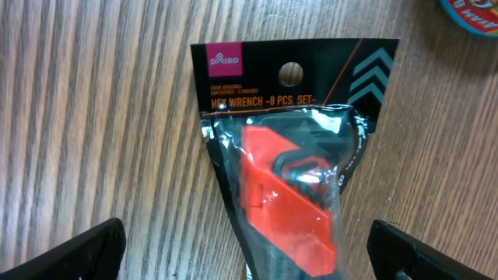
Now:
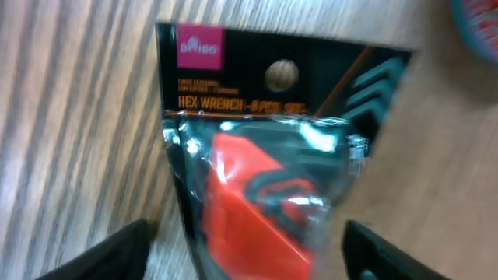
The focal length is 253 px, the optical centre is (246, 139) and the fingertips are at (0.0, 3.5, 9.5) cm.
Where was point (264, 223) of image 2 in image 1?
[290, 191]
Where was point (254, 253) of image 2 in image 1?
[285, 215]
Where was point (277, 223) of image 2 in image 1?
[301, 190]
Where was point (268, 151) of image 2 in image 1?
[287, 135]
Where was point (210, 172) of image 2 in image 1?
[242, 157]
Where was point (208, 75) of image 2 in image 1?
[233, 80]
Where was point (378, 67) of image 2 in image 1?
[371, 57]
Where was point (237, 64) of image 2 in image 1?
[255, 68]
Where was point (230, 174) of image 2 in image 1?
[258, 157]
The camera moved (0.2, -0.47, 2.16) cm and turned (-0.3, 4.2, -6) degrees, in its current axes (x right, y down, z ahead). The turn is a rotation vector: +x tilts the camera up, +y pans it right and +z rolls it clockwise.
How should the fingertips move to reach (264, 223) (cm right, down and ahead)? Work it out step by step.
In image 1: (290, 191)
Lens distortion: small
With the camera's turn undone = (290, 191) rotated by (0.3, -4.2, 6) degrees = (266, 192)
Parallax in y = 192 - 223 = -31 px
Pixels from centre = 192 - 139 = 53 px
Depth = (focal length * move down - pixels from centre * move ahead) / parallax = (253 * (-0.47) - 53 * 2.16) / (-31) = (-118.91 - 114.48) / (-31) = -233.39 / (-31) = 7.5 cm
Right of the camera = (x - centre x) * depth / focal length = (264 - 246) * 7.5 / 253 = 0.5 cm
Down from the camera = (y - centre y) * depth / focal length = (223 - 139) * 7.5 / 253 = 2.5 cm
Offset = (right, down, depth) - fingertips = (0.5, 2.5, 7.5) - (0.0, 3.5, 9.5) = (0.5, -1.0, -2.0) cm
Between the fingers? maybe
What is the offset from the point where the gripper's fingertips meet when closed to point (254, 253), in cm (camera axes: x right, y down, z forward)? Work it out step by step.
In image 1: (285, 215)
Lens distortion: small
With the camera's turn undone = (285, 215) rotated by (0.3, -4.2, 6) degrees = (258, 216)
Parallax in y = 216 - 253 = -37 px
Pixels from centre = 216 - 139 = 77 px
Depth = (focal length * move down - pixels from centre * move ahead) / parallax = (253 * (-0.47) - 77 * 2.16) / (-37) = (-118.91 - 166.32) / (-37) = -285.23 / (-37) = 7.7 cm
Right of the camera = (x - centre x) * depth / focal length = (254 - 246) * 7.7 / 253 = 0.2 cm
Down from the camera = (y - centre y) * depth / focal length = (253 - 139) * 7.7 / 253 = 3.5 cm
Offset = (right, down, depth) - fingertips = (0.2, 3.5, 7.7) - (0.0, 3.5, 9.5) = (0.2, 0.0, -1.8) cm
Between the fingers? yes
